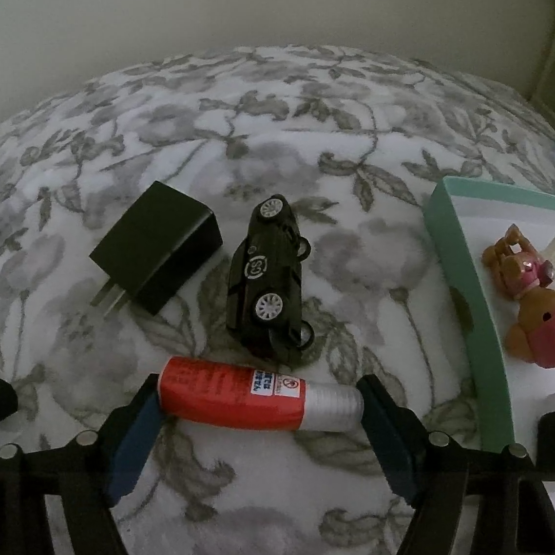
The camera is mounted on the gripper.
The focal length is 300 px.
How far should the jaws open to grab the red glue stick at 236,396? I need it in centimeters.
2.2 cm.
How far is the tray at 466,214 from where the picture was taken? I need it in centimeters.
15.0 cm.
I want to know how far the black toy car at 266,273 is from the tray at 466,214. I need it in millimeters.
141 mm.
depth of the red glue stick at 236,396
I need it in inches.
4.0 in.
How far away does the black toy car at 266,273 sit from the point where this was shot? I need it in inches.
4.3 in.
